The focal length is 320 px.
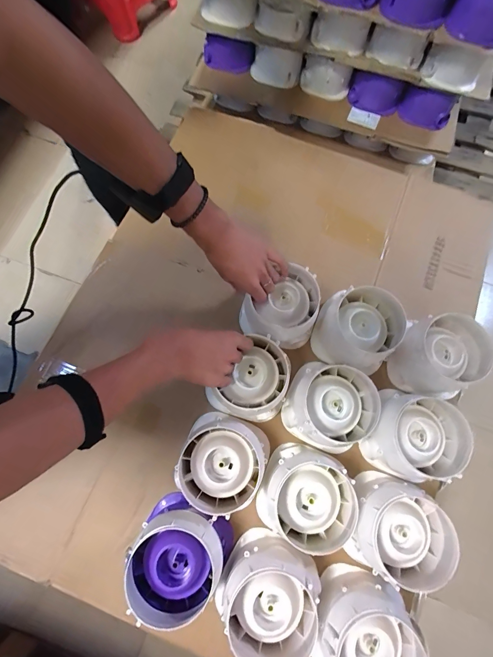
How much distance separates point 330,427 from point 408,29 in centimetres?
82.5

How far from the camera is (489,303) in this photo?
41.54 inches

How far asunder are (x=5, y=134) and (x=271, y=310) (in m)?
1.297

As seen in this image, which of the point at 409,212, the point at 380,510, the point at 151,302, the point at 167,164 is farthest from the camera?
the point at 409,212

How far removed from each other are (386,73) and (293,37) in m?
0.247

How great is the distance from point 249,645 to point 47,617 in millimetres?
869

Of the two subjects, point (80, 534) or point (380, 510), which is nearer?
point (380, 510)

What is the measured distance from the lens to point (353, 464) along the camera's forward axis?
0.540 metres

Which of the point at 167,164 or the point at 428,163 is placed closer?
the point at 167,164

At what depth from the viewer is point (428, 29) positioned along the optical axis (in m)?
0.653

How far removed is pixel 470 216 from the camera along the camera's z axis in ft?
2.171

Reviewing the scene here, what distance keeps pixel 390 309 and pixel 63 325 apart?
1.940ft

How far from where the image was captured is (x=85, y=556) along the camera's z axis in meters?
0.490

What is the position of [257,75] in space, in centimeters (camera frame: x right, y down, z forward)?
(3.0, -69.7, 88.8)

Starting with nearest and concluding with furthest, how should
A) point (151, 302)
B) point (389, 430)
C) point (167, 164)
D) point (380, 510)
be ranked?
point (167, 164)
point (380, 510)
point (389, 430)
point (151, 302)

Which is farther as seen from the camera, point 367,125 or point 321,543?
point 367,125

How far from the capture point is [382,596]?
0.425m

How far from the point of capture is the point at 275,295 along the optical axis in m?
0.583

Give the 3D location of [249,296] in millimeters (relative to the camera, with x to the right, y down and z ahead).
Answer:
(6, -52, 513)

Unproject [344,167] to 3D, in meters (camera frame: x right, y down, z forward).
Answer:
(0.209, -0.339, 0.675)

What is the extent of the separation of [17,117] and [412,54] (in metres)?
1.281

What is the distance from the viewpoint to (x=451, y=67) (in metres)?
0.710

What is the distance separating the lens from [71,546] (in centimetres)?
49.4
